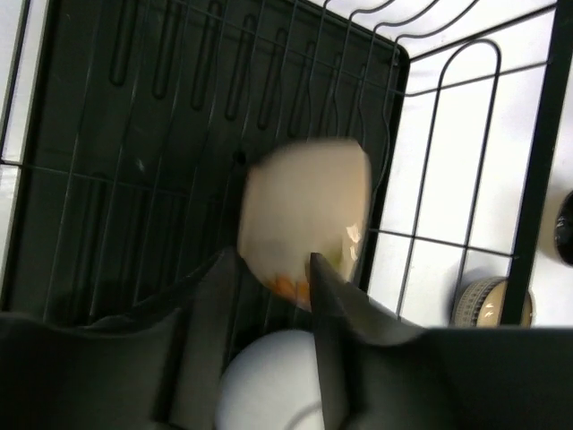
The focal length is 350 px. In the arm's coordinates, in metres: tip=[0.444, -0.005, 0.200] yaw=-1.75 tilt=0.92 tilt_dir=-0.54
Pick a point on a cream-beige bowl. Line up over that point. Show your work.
Cream-beige bowl: at (307, 193)
Where the gripper would land: (199, 230)
Offset right in the picture ≈ 0.042 m
Offset up in the picture ≈ 0.030 m
Picture right, in the arm's axes = (cos(yaw), sin(yaw)) = (cos(-1.75), sin(-1.75)) = (-0.178, -0.984)
Picture up, in the arm's axes = (-sin(yaw), cos(yaw)) = (0.984, -0.178)
Move = offset right × picture right + offset up × picture up = 0.042 × (-0.178, -0.984) + 0.030 × (0.984, -0.178) = (0.022, -0.047) m
Target = tip + move = (0.444, -0.005) + (0.022, -0.047) = (0.466, -0.052) m
Distance to move = √(0.022² + (-0.047)²) = 0.052 m
Already lined up (within 0.02 m)? 0.052 ≥ 0.02, so no
